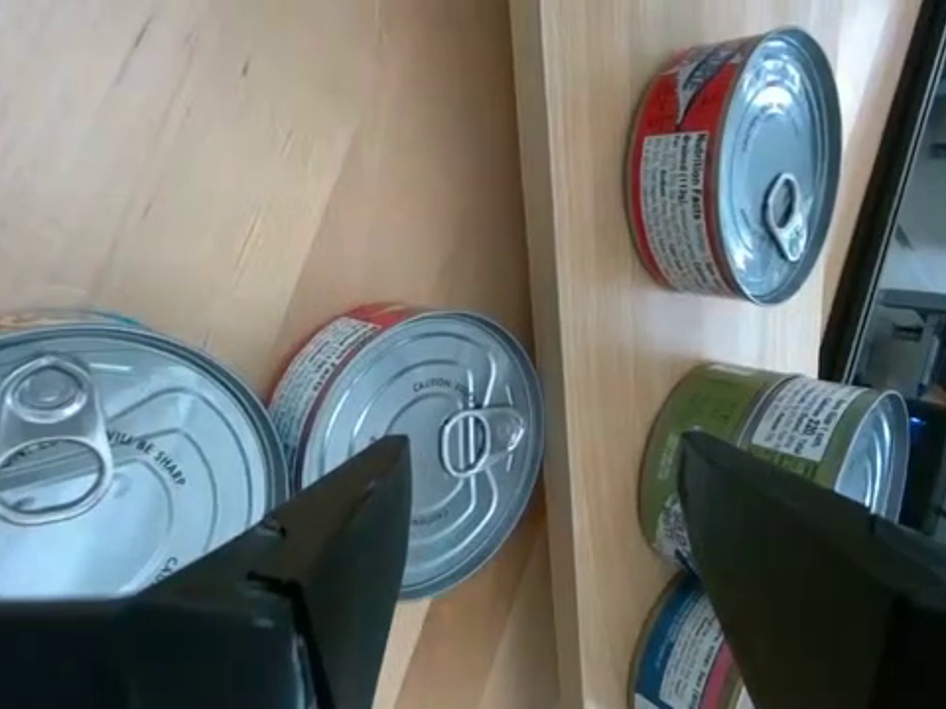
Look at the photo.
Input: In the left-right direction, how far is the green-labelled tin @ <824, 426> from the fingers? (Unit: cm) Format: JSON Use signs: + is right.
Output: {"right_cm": 10.2}
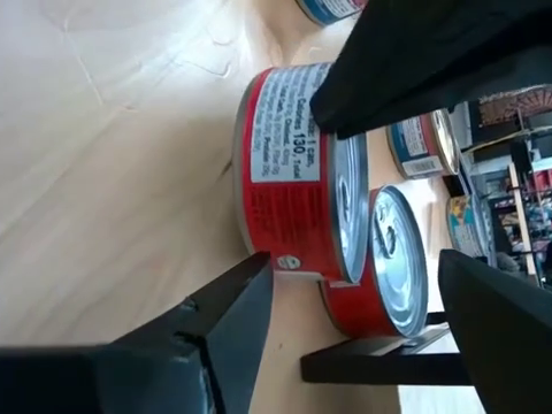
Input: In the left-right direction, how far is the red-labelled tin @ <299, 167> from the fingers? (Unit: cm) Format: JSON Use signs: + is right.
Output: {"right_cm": -1.4}
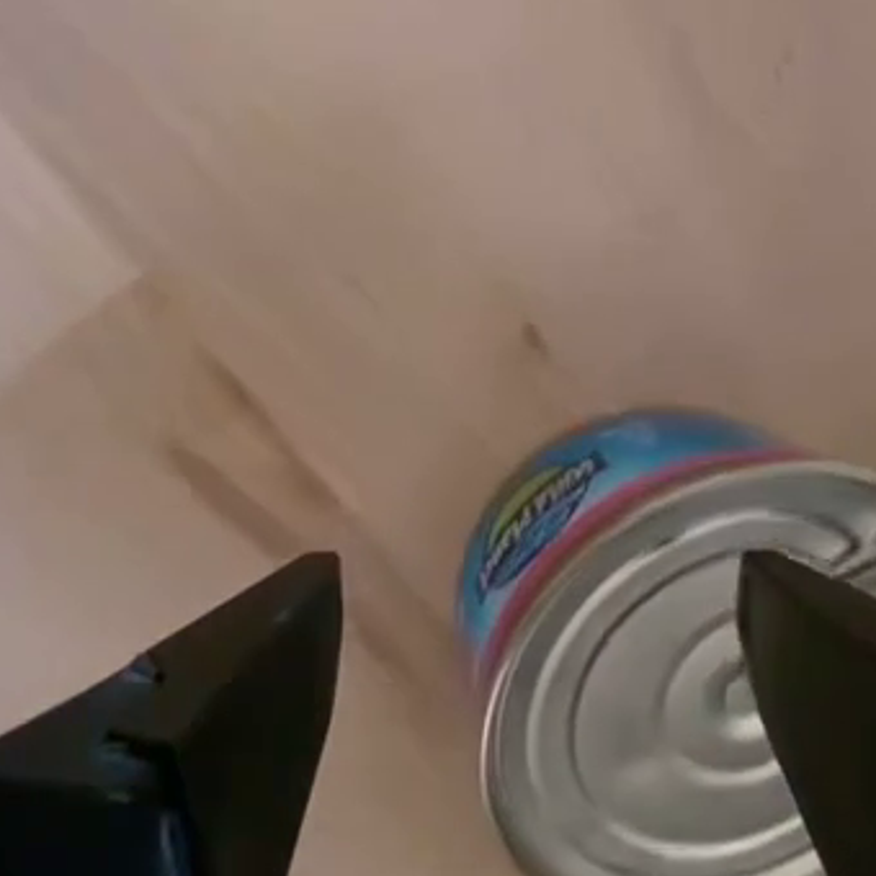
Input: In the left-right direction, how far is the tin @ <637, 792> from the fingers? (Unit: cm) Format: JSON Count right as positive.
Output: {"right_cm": 1.4}
